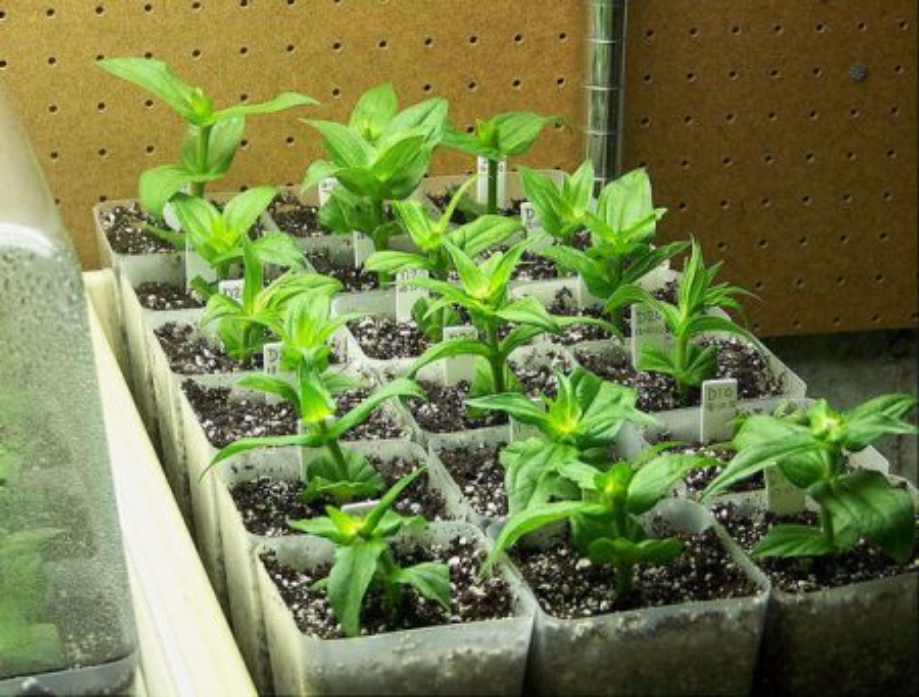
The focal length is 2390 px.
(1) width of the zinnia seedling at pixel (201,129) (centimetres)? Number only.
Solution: 7.4
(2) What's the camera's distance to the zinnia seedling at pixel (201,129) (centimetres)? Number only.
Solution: 100.4
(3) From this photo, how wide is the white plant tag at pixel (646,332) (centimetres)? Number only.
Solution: 1.3
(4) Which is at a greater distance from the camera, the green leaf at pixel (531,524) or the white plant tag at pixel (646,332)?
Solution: white plant tag
